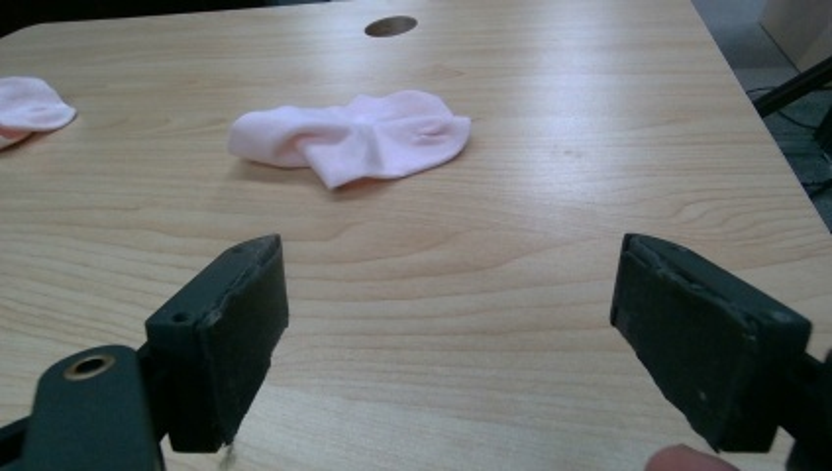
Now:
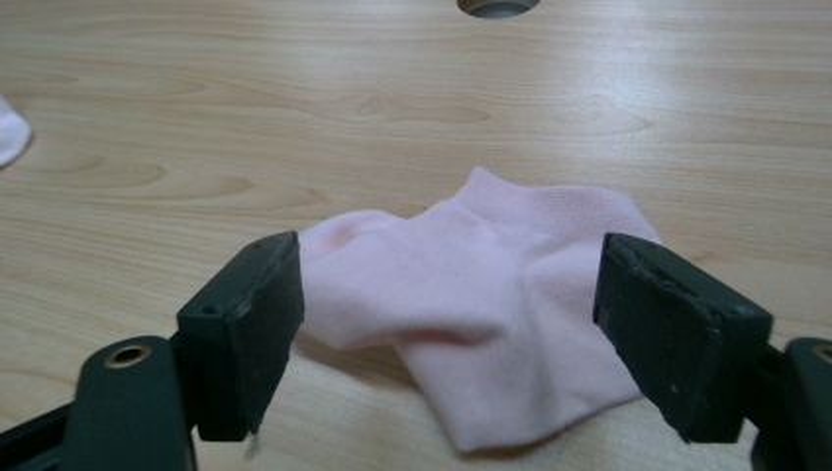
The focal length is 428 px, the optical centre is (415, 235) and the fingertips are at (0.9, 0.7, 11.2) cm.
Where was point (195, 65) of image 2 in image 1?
[190, 72]
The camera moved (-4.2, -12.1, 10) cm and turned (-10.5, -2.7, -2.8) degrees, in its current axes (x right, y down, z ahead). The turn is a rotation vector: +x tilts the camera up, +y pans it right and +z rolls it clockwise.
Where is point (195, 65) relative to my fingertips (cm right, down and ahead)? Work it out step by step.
Match in image 1: (190, 72)
Lens distortion: small
Corrected for the turn = (190, 72) rotated by (10.5, 2.7, 2.8) degrees = (206, -32)
Shift in y = -32 - 65 = -97 px
Pixels from centre = -32 - 235 = -267 px
Depth = (focal length * move down - pixels from centre * move ahead) / shift = (428 * (-12.1) - (-267) * 10) / (-97) = (-5178.8 - (-2670)) / (-97) = -2508.8 / (-97) = 25.9 cm
Right of the camera = (x - centre x) * depth / focal length = (195 - 415) * 25.9 / 428 = -13.3 cm
Down from the camera = (y - centre y) * depth / focal length = (65 - 235) * 25.9 / 428 = -10.3 cm
Offset = (right, down, depth) - fingertips = (-13.3, -10.3, 25.9) - (0.9, 0.7, 11.2) = (-14.2, -11.0, 14.7) cm
Between the fingers? no
